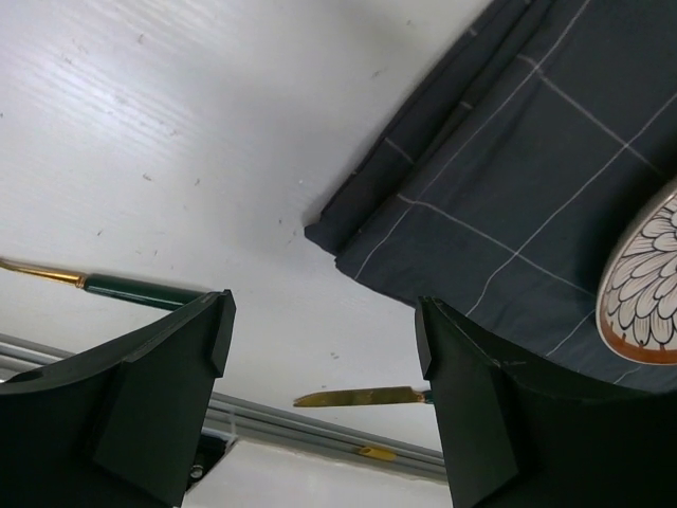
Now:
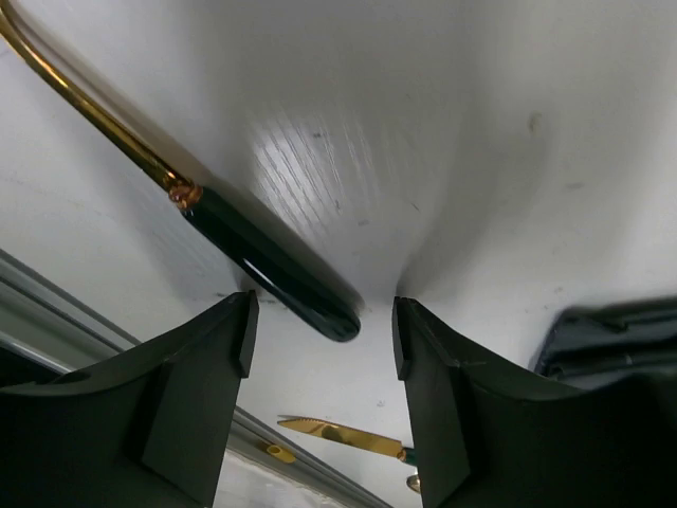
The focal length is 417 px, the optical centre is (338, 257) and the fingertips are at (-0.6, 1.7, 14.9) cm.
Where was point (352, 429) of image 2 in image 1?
[356, 390]
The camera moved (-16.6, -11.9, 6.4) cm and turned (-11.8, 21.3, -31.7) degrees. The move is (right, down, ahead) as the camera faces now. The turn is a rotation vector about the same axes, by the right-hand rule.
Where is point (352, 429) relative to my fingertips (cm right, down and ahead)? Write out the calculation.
In image 1: (356, 390)
Lens distortion: small
With the camera's turn undone = (356, 390) rotated by (11.8, -21.3, 31.7) degrees = (152, 256)
Parallax in x = 152 − 352 = -200 px
Pixels from centre = 152 − 338 = -186 px
Depth = (focal length × move right − pixels from centre × move ahead) / parallax = (417 × (-16.6) − (-186) × 6.4) / (-200) = (-6922.2 − (-1190.4)) / (-200) = -5731.8 / (-200) = 28.7 cm
Right of the camera = (x − centre x) × depth / focal length = (352 − 338) × 28.7 / 417 = 1.0 cm
Down from the camera = (y − centre y) × depth / focal length = (429 − 257) × 28.7 / 417 = 11.8 cm
Offset = (right, down, depth) − fingertips = (1.0, 11.8, 28.7) − (-0.6, 1.7, 14.9) = (1.6, 10.1, 13.8) cm
Between the fingers? no
